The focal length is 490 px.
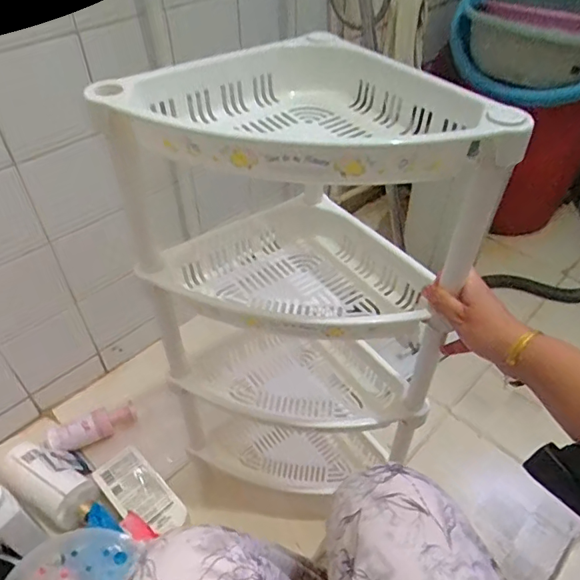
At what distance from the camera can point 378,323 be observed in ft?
1.77

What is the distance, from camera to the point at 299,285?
2.125ft

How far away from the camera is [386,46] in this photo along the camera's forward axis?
1.36 meters

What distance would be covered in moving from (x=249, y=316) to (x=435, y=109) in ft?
0.93

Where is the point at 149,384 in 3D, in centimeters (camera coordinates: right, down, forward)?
(-33.8, 22.6, 118.4)

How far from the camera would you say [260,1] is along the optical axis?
965mm

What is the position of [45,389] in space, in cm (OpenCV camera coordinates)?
(-52.0, 21.2, 104.9)

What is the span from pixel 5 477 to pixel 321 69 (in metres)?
0.87

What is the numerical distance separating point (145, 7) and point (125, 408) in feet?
2.45

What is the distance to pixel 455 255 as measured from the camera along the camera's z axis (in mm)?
513

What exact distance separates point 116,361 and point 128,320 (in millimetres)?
109

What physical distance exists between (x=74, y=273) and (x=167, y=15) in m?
0.49

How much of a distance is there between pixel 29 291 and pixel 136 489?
0.41m

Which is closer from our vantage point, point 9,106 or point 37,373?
point 9,106

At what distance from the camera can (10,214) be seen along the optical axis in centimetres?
80.3

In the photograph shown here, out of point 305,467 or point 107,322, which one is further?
point 107,322

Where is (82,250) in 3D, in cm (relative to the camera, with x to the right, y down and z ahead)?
(-39.1, -7.5, 92.9)

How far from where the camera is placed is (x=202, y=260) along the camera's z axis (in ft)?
2.12

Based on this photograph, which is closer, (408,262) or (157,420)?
(408,262)

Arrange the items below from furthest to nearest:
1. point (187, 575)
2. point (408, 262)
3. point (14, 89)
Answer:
point (14, 89) → point (408, 262) → point (187, 575)

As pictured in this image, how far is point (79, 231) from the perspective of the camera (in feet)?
2.95

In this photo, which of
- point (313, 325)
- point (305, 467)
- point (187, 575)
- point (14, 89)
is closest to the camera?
point (187, 575)

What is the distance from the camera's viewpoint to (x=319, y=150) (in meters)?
0.39
